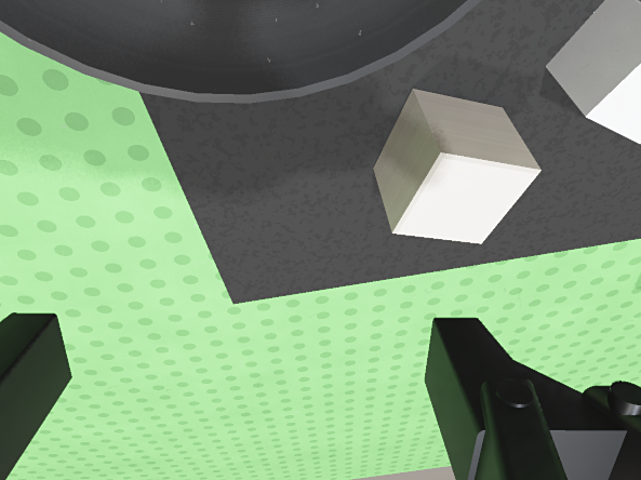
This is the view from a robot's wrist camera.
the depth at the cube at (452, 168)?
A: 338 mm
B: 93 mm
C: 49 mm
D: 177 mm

D

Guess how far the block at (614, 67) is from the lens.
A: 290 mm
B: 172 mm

B

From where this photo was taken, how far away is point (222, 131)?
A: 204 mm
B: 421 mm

A

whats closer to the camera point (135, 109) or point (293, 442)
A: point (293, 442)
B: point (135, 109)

B

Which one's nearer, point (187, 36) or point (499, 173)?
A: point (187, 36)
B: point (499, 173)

A

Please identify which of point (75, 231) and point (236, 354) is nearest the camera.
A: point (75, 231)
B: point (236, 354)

A

